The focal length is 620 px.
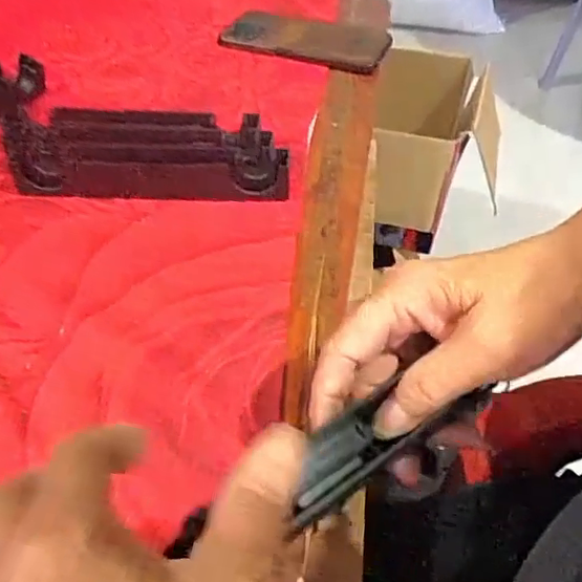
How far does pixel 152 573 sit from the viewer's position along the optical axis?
157 mm

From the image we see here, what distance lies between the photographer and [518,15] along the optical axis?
180.2cm

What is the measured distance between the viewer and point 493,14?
172.9 centimetres

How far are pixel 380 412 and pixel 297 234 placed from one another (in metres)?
0.184

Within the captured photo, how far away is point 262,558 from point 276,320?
209 mm

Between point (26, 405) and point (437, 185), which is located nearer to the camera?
point (26, 405)

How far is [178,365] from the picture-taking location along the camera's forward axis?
0.345 metres

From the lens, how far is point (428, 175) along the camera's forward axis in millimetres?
748

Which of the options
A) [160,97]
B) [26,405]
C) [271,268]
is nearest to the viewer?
[26,405]

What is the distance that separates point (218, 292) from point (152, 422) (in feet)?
0.314

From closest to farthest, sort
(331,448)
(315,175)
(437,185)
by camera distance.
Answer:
(331,448)
(315,175)
(437,185)

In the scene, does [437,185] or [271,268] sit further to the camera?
[437,185]

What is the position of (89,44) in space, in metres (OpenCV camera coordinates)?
(-0.199, -0.244, 0.610)

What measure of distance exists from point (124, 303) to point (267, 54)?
335 mm

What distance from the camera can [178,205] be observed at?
1.452ft

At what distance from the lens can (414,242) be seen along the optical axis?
0.875 metres

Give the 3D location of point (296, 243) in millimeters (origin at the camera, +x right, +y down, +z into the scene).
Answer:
(3, -32, 415)

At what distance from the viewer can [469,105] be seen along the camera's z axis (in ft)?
2.884

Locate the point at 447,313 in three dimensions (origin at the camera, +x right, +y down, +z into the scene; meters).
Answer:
(0.065, 0.009, 0.257)

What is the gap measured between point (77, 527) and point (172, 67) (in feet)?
1.670

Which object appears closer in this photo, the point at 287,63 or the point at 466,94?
the point at 287,63

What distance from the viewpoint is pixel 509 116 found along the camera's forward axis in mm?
1465

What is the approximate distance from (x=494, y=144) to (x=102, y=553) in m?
0.920
